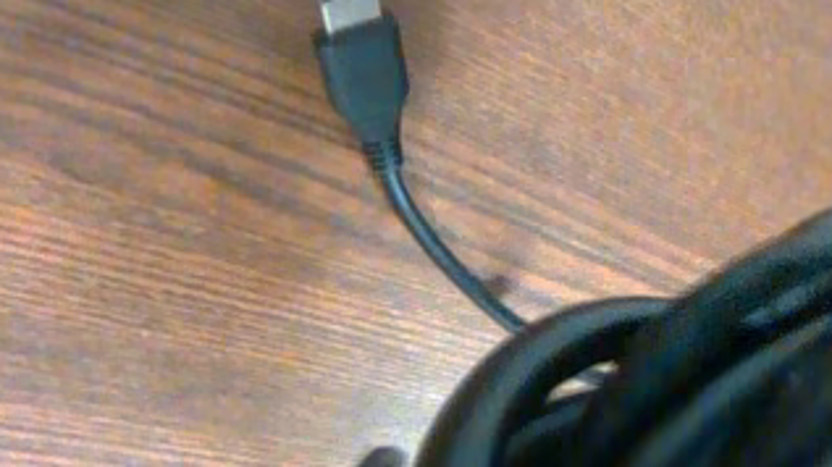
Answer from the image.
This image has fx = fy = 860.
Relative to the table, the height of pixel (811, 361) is 6.6 inches.
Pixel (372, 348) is 0.0 inches above the table.
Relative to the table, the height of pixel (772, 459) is 6.7 inches.
